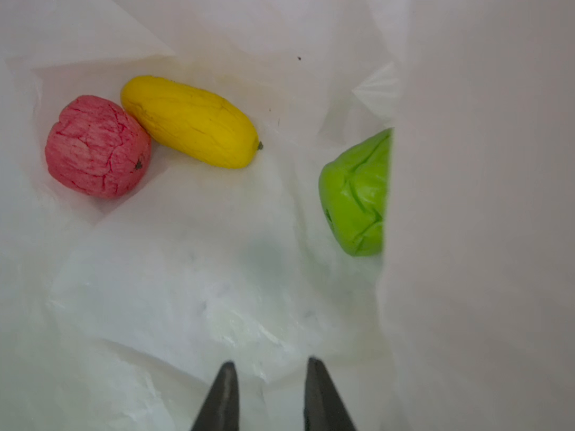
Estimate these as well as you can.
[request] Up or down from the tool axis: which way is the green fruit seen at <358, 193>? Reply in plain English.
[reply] In the end effector's frame, pointing straight at the green fruit seen at <358, 193> requires the gripper to move down.
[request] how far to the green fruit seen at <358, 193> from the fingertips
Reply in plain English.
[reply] About 6.1 inches from the green fruit seen at <358, 193>.
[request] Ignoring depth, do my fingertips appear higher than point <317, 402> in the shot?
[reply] Yes.
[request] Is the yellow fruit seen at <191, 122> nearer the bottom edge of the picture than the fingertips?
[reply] No.
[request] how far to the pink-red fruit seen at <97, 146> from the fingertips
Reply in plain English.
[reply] About 7.9 inches from the pink-red fruit seen at <97, 146>.
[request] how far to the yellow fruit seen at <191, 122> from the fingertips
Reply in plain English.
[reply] About 8.2 inches from the yellow fruit seen at <191, 122>.
